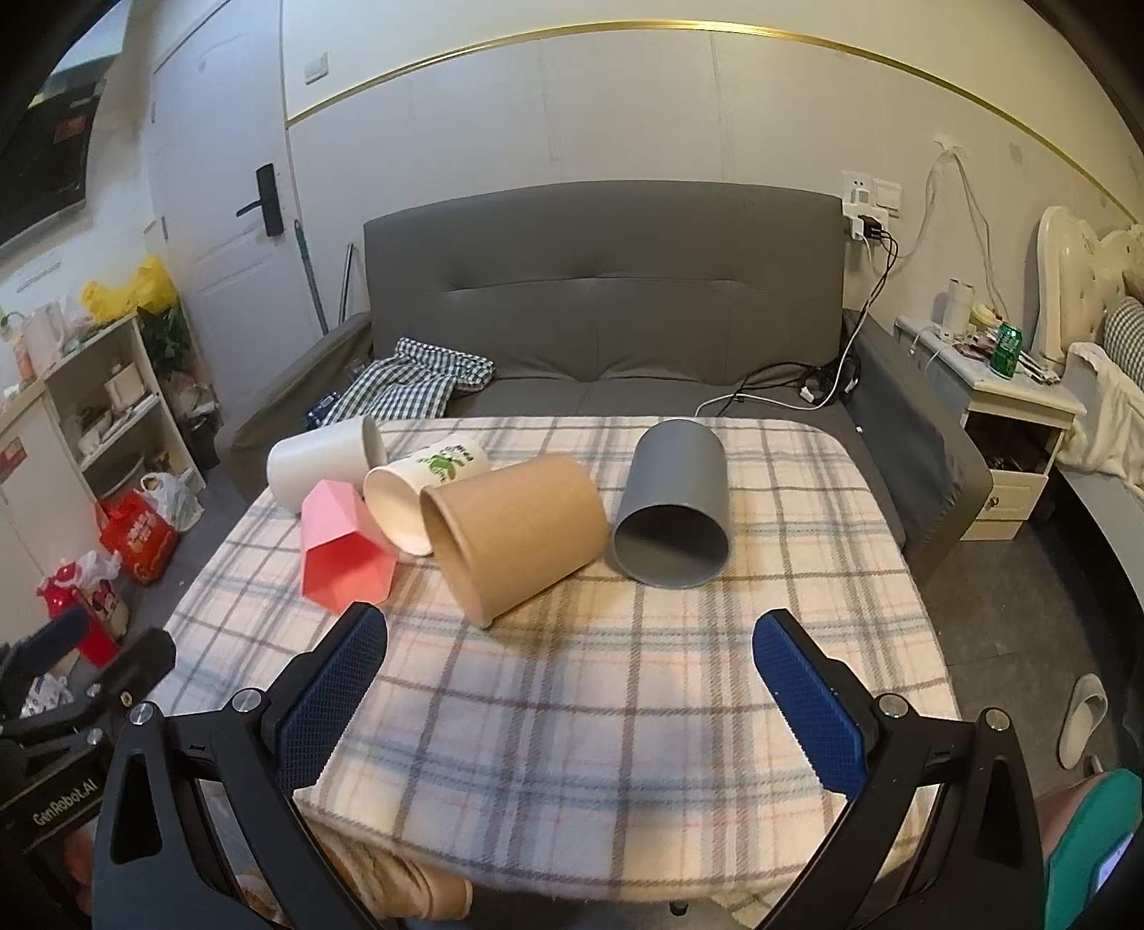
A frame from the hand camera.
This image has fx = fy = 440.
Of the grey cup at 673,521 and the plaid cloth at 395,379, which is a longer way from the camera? plaid cloth
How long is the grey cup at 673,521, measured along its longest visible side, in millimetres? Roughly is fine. 114
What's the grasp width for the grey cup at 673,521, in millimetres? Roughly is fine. 65
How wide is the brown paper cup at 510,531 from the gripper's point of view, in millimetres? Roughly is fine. 72
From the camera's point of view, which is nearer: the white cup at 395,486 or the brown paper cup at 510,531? brown paper cup
